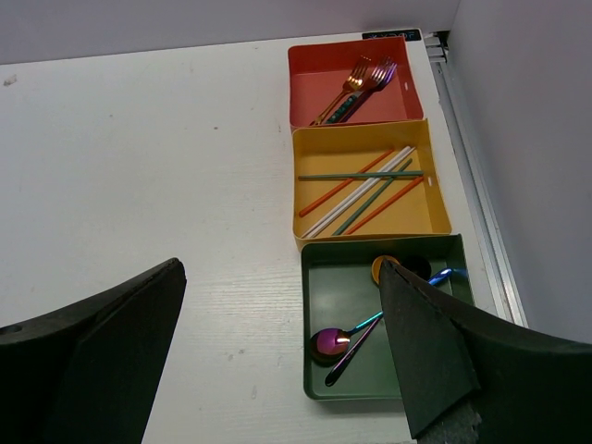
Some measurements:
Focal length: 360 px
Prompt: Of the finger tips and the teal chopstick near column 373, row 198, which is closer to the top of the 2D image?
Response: the teal chopstick near column 373, row 198

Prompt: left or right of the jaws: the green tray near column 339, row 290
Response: right

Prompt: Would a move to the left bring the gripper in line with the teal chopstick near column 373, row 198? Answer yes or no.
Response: no

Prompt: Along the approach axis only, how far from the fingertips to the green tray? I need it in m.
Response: approx. 0.161 m

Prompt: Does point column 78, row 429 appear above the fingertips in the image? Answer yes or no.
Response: no

